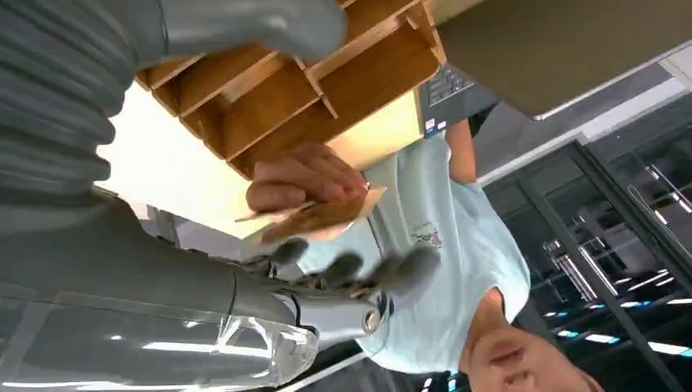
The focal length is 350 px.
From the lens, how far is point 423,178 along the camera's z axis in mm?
677

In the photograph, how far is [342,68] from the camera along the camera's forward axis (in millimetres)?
322

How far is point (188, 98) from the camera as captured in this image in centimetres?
27.1

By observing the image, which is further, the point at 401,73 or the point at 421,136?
the point at 421,136

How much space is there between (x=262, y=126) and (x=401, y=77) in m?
0.13

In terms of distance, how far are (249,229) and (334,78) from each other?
1.480ft

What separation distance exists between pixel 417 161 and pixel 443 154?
62 mm

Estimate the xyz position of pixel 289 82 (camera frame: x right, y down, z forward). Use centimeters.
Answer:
(-4.9, -10.0, 30.3)

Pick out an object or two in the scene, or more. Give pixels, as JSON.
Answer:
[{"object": "card", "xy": [314, 214]}]

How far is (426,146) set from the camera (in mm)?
694

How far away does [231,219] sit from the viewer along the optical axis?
0.64 metres

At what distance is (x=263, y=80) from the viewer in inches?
12.35

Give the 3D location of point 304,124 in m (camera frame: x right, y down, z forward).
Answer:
(-0.038, -0.067, 0.322)

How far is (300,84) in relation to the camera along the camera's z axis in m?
0.30

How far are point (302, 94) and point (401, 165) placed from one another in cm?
42.3

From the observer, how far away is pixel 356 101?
310 mm
